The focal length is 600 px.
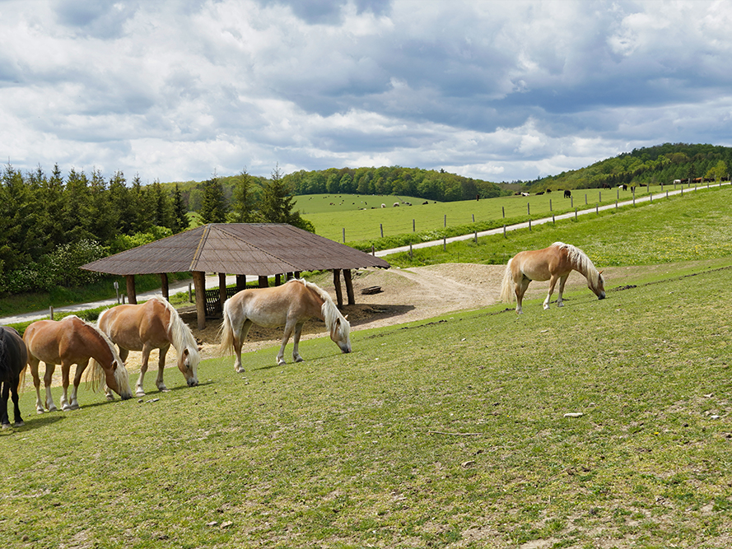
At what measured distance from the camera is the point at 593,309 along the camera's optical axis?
15.2 metres

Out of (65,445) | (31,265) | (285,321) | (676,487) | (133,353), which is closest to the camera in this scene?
(676,487)

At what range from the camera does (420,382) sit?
379 inches

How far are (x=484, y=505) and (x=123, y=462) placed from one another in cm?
461

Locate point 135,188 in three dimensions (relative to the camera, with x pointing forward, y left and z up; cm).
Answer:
(6212, 2418, 897)

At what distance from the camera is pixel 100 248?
46092 millimetres

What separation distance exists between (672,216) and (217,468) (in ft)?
186

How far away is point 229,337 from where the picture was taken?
1445cm

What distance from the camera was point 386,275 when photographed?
125ft

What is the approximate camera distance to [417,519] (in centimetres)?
507

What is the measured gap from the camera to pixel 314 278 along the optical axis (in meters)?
42.4

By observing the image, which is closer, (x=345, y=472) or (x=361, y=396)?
(x=345, y=472)

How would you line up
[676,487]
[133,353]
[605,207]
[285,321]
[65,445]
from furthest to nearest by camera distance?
1. [605,207]
2. [133,353]
3. [285,321]
4. [65,445]
5. [676,487]

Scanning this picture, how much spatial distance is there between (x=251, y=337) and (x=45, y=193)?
3075cm

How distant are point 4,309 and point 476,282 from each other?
29824 mm

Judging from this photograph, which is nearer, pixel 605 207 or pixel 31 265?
pixel 31 265

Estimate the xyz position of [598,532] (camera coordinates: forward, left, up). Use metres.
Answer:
(4.50, -1.72, -1.91)

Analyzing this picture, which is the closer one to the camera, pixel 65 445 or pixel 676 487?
pixel 676 487

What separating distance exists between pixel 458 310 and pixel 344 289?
1231cm

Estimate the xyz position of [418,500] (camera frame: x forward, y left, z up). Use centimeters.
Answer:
(543, -47, -204)

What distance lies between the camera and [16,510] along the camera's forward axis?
20.3 feet

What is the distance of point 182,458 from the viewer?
7253 millimetres

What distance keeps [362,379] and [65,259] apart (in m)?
38.6
